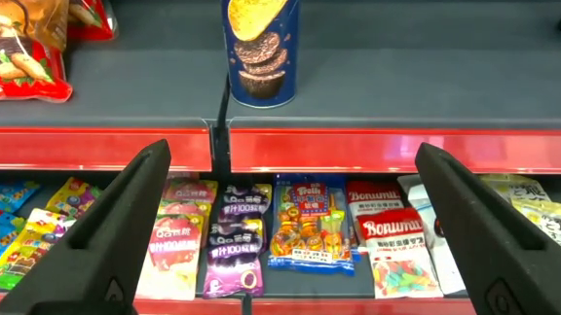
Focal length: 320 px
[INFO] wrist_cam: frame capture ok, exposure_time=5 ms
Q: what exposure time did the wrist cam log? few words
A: 5 ms
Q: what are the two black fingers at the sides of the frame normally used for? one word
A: Gripping
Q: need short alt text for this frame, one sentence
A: A black two-fingered gripper faces store shelves stocked with colorful snack and candy packets.
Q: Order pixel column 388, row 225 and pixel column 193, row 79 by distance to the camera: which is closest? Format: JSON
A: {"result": "pixel column 193, row 79"}
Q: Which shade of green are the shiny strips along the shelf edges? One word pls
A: Red
